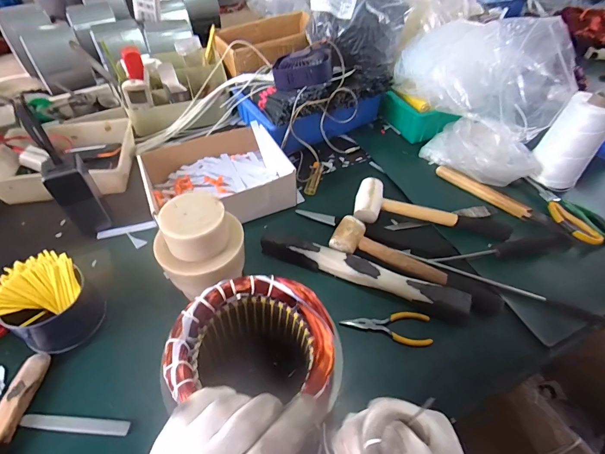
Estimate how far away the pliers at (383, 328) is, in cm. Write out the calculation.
Edge pixels: (340, 321), (429, 321)
Actual span parallel to the image plane ≈ 12.2 cm
Span in the image = 429 − 340 = 89 px
Focal length ≈ 340 px
Depth = focal length × actual span / span in the image = 340 × 12.2 / 89 = 46.6 cm
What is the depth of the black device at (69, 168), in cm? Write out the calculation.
Edge pixels: (19, 96), (98, 232)
Actual span parallel to the image plane ≈ 23.9 cm
Span in the image = √((98 − 19)² + (232 − 96)²) = 157 px
Depth = focal length × actual span / span in the image = 340 × 23.9 / 157 = 51.8 cm
